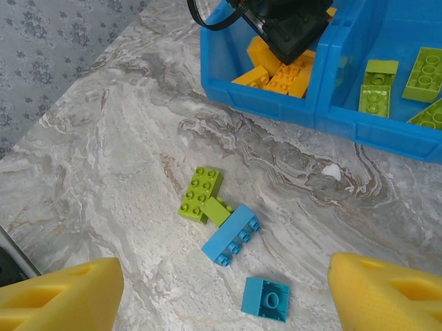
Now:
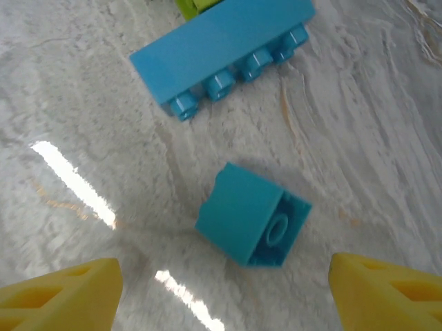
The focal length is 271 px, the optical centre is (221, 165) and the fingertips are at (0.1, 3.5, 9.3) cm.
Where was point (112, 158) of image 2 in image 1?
[203, 291]
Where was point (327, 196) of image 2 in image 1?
[301, 281]
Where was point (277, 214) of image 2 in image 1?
[268, 292]
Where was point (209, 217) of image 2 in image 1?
[244, 303]
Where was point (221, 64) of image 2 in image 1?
[230, 240]
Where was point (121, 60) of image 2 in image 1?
[199, 249]
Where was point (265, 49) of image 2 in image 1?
[243, 230]
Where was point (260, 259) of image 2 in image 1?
[269, 316]
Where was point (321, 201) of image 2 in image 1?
[299, 285]
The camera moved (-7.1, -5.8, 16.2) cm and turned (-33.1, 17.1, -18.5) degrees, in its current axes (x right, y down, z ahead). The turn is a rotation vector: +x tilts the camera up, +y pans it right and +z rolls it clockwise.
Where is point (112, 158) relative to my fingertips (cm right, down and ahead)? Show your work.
Match in image 1: (203, 291)
Lens distortion: small
Without the rotation = (203, 291) rotated by (33.1, -17.1, 18.5) degrees = (107, 105)
Parallax in y = 105 − 158 = -53 px
Pixels from centre = 105 − 165 = -60 px
Depth = (focal length × move down − pixels from centre × move ahead) / parallax = (271 × (-5.8) − (-60) × 16.2) / (-53) = (-1571.8 − (-972)) / (-53) = -599.8 / (-53) = 11.3 cm
Right of the camera = (x − centre x) × depth / focal length = (112 − 221) × 11.3 / 271 = -4.5 cm
Down from the camera = (y − centre y) × depth / focal length = (158 − 165) × 11.3 / 271 = -0.3 cm
Offset = (right, down, depth) − fingertips = (-4.5, -0.3, 11.3) − (0.1, 3.5, 9.3) = (-4.6, -3.8, 2.0) cm
Between the fingers? no
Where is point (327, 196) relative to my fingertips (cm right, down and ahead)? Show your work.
Match in image 1: (301, 281)
Lens distortion: small
Without the rotation = (301, 281) rotated by (33.1, -17.1, 18.5) degrees = (202, 123)
Parallax in x = 202 − 327 = -125 px
Pixels from centre = 202 − 221 = -19 px
Depth = (focal length × move right − pixels from centre × move ahead) / parallax = (271 × (-7.1) − (-19) × 16.2) / (-125) = (-1924.1 − (-307.8)) / (-125) = -1616.3 / (-125) = 12.9 cm
Right of the camera = (x − centre x) × depth / focal length = (327 − 221) × 12.9 / 271 = 5.0 cm
Down from the camera = (y − centre y) × depth / focal length = (196 − 165) × 12.9 / 271 = 1.5 cm
Offset = (right, down, depth) − fingertips = (5.0, 1.5, 12.9) − (0.1, 3.5, 9.3) = (4.9, -2.0, 3.6) cm
Between the fingers? no
